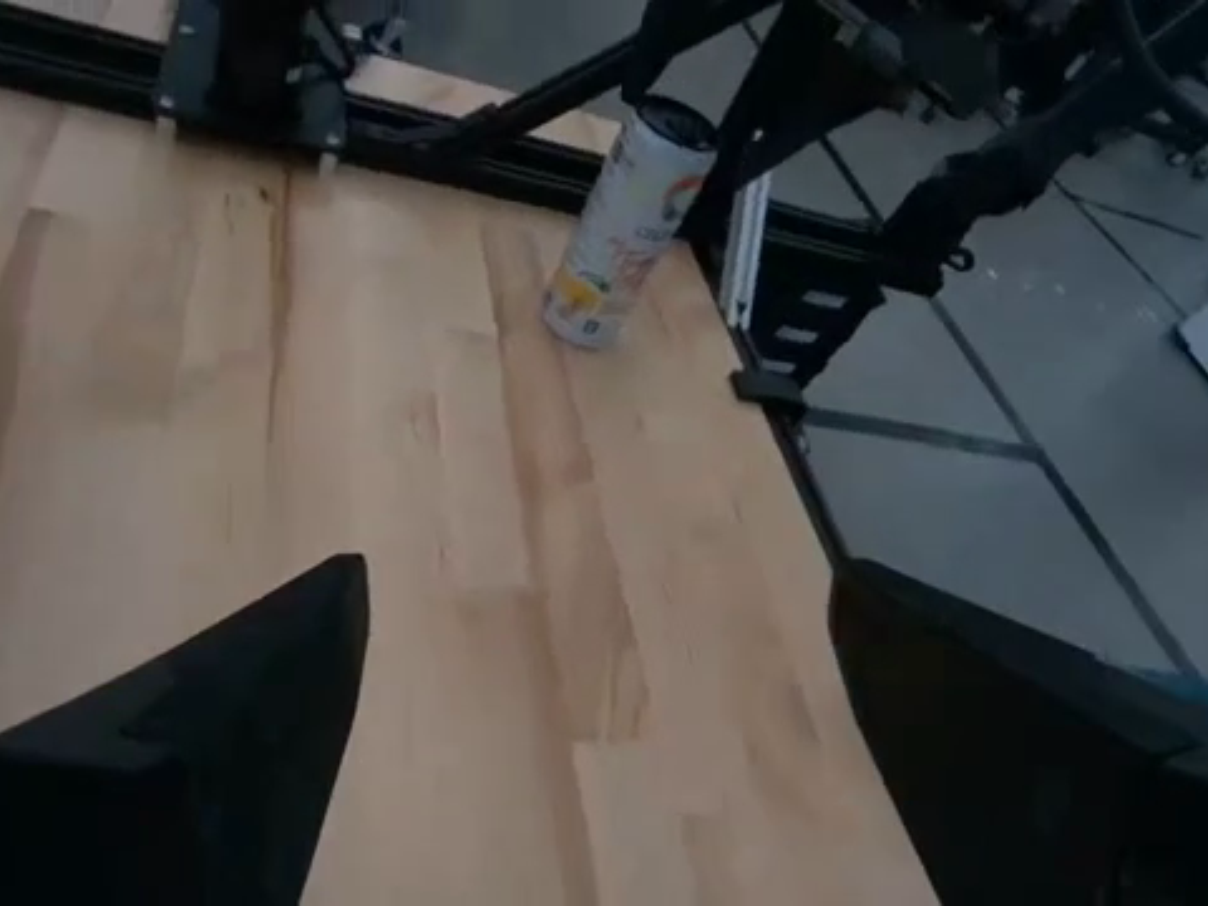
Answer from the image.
> Please, the length of the can at x=660, y=159?
A: 16 cm
B: 34 cm
A: 16 cm
> how wide the can at x=660, y=159 is?
A: 6 cm
B: 14 cm
C: 9 cm
D: 4 cm
A: 6 cm
> What is the depth value of the can at x=660, y=159?
A: 45 cm
B: 67 cm
A: 45 cm
